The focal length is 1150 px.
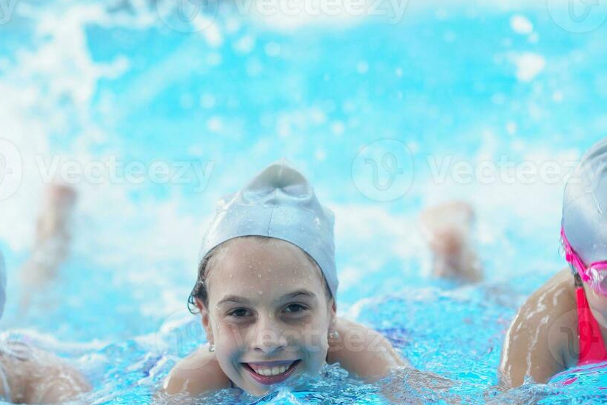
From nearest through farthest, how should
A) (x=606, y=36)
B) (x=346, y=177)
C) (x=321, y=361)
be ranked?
(x=321, y=361)
(x=346, y=177)
(x=606, y=36)

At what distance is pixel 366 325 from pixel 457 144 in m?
3.98

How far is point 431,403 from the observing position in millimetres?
3385

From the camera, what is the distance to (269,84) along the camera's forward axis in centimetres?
970

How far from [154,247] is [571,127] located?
326 cm

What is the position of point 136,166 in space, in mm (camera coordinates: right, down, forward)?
(-1206, -263, 8271)

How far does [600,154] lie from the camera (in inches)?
133

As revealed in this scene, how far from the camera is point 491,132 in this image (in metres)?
8.50

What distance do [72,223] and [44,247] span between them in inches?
12.6

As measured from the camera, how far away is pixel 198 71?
9987 millimetres

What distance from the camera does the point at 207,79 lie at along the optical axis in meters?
9.82

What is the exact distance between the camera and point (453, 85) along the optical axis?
927cm

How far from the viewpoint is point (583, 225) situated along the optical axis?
10.7 feet

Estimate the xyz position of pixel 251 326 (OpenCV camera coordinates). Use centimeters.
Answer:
(-15, 35, 329)

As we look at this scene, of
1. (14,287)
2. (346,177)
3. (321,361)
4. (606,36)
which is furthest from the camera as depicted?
(606,36)

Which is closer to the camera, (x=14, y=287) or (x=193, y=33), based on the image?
(x=14, y=287)

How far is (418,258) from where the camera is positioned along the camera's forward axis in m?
5.96

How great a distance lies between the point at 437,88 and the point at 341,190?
2013mm

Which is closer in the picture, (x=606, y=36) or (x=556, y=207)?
(x=556, y=207)

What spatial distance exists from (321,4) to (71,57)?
3628 mm

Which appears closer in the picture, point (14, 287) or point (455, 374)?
point (455, 374)

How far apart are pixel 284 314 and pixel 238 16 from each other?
358 inches

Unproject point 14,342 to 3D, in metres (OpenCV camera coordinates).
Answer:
(-1.09, 0.53, 4.29)
